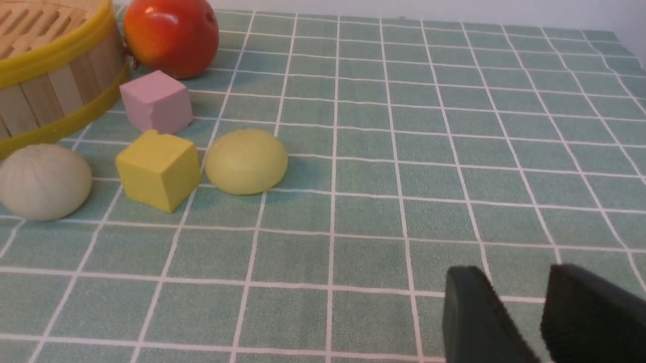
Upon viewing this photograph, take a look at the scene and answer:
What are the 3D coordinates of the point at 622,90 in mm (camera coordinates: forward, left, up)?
(466, -293, 101)

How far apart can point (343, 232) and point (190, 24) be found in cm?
21.9

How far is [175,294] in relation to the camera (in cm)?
25.9

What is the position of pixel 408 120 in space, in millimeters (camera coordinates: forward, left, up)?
(403, -66, 61)

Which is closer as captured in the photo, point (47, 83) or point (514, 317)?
point (514, 317)

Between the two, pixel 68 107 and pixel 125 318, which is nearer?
pixel 125 318

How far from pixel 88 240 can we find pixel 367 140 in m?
0.21

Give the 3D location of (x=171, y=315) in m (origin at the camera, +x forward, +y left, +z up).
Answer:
(0.248, 0.087, -0.068)

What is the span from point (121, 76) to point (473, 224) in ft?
1.03

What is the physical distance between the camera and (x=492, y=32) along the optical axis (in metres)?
0.56

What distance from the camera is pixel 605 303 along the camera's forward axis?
0.10 meters

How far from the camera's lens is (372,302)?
0.26 metres

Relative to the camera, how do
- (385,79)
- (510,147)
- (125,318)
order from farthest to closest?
(385,79) > (510,147) > (125,318)

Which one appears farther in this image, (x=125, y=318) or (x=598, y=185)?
(x=598, y=185)

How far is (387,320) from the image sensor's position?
0.834ft

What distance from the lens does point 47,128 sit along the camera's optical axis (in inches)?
13.42

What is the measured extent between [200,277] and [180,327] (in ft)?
0.11

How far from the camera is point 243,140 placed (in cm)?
30.7

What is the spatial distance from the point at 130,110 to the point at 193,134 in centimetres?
4.9

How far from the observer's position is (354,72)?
0.46 meters

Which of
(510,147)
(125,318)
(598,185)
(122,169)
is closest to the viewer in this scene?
(125,318)

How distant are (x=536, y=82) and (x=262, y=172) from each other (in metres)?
0.32

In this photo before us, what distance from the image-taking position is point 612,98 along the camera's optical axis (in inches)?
17.81
